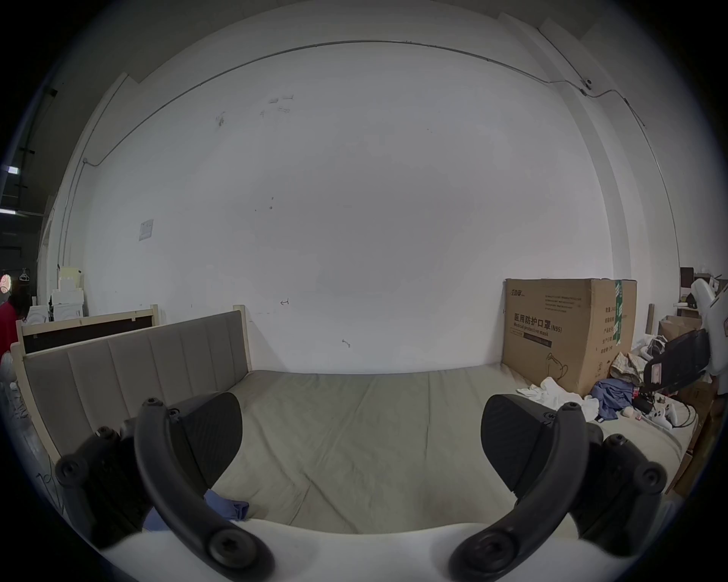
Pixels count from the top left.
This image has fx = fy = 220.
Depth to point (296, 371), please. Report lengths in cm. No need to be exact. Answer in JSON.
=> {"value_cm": 115}
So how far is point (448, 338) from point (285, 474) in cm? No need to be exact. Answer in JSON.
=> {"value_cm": 101}
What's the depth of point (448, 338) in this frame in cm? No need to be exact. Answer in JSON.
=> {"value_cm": 112}
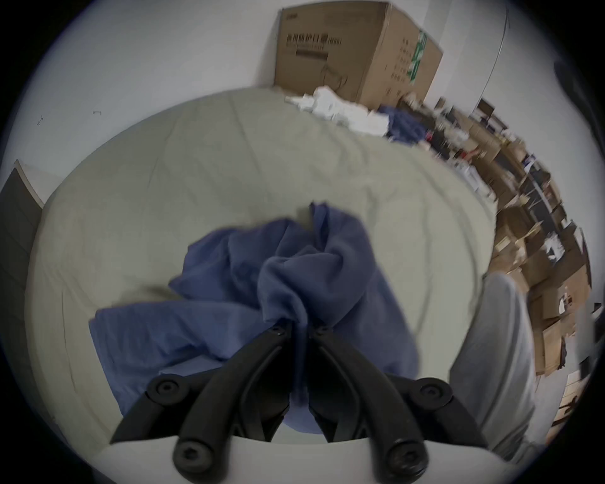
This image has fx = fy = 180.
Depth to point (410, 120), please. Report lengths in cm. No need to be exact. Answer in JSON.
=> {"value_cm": 53}
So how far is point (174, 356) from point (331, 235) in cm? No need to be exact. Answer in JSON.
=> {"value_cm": 23}
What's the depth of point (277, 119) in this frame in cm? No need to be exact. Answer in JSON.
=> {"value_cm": 43}
